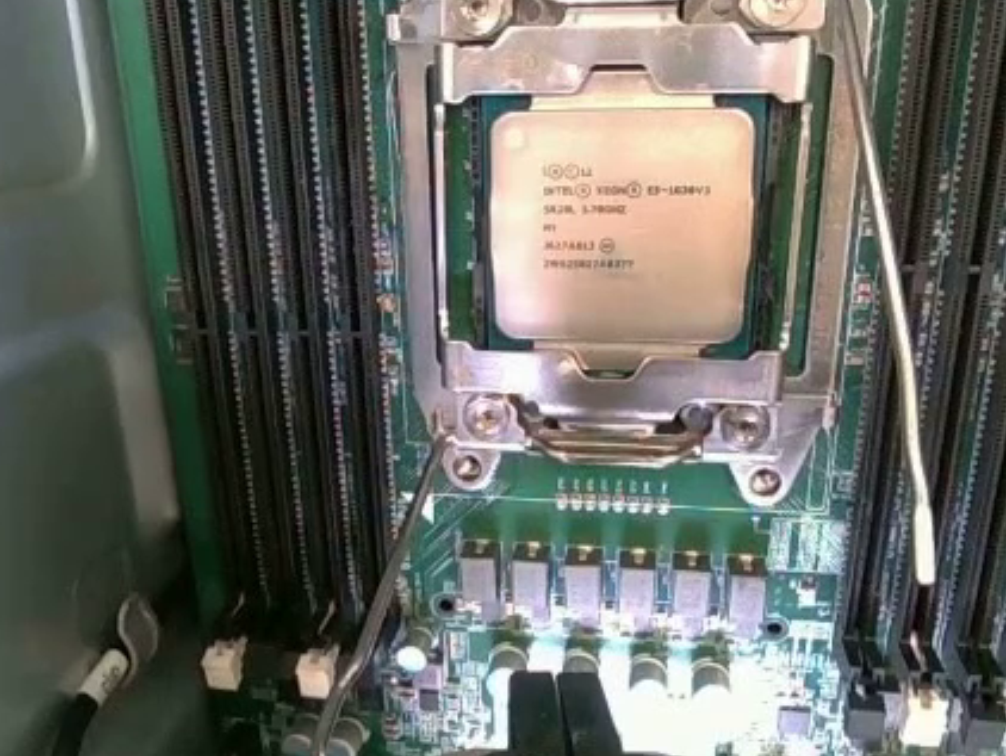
true width of the cpu = 1.7 inches.
the cpu distance to camera = 6.1 inches.
